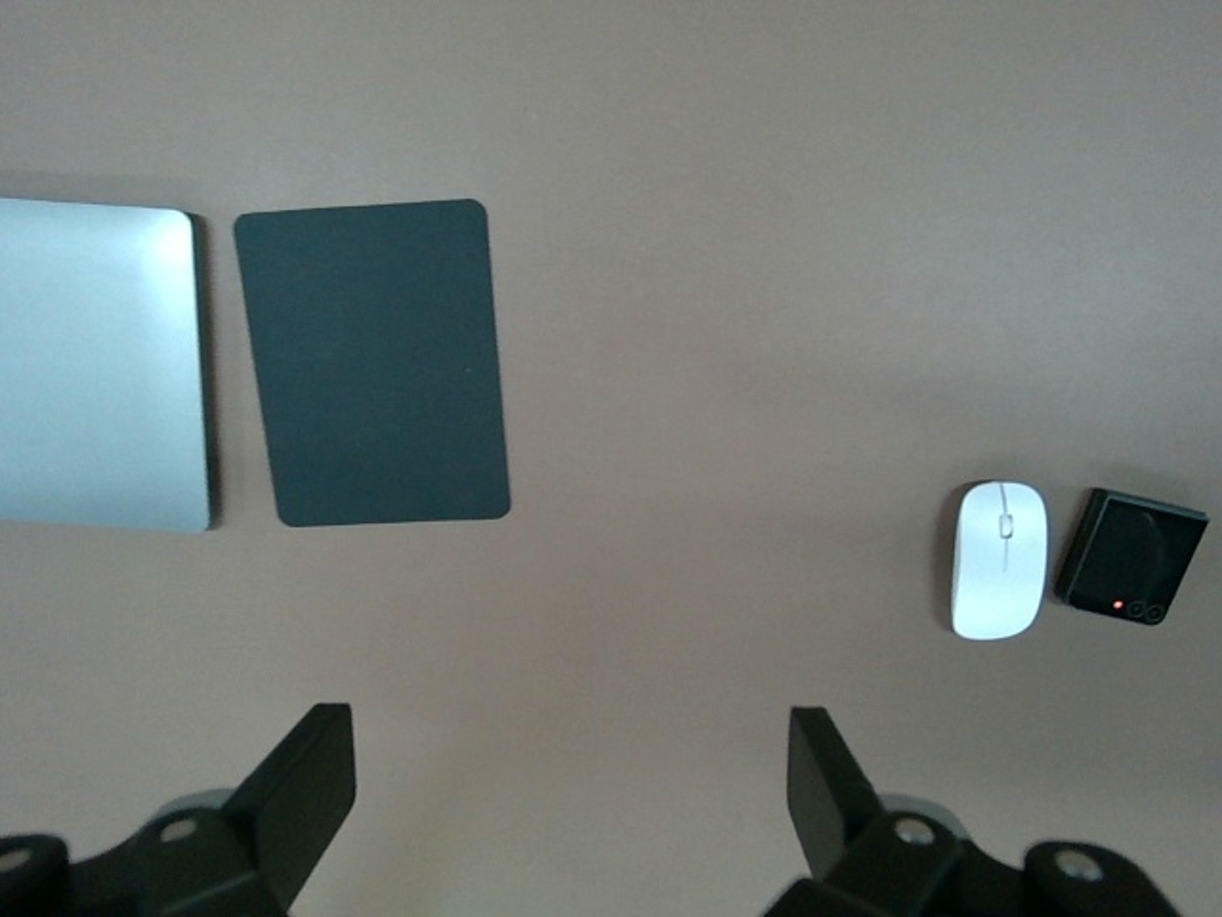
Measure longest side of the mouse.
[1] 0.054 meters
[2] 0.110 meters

2

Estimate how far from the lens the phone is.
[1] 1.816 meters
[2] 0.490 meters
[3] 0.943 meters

2

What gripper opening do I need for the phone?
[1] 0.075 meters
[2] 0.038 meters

1

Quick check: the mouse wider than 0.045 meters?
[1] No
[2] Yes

2

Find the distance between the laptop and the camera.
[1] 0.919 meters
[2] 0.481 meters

2

